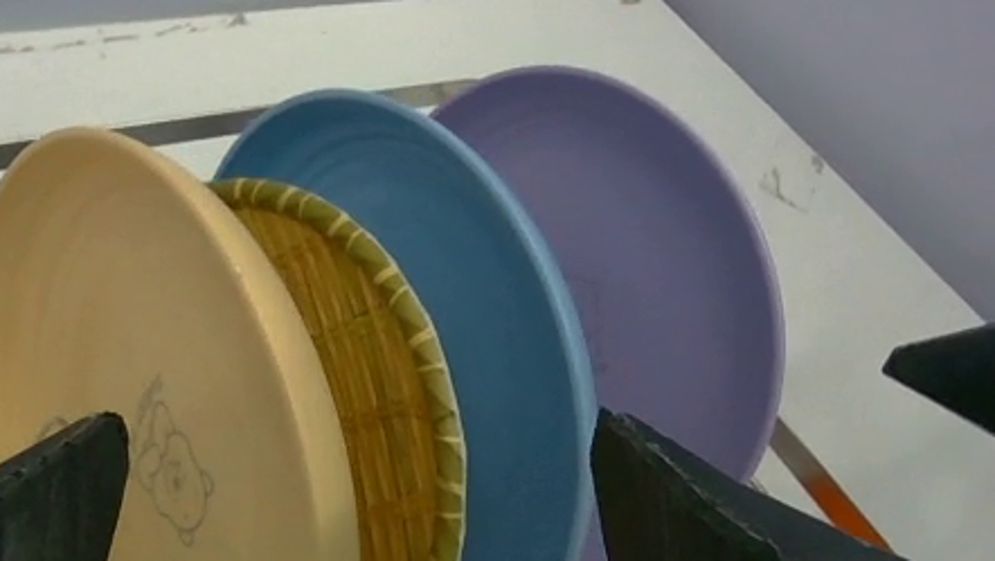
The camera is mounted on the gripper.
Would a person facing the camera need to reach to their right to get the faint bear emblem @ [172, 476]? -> yes
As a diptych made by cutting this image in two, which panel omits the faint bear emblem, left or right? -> right
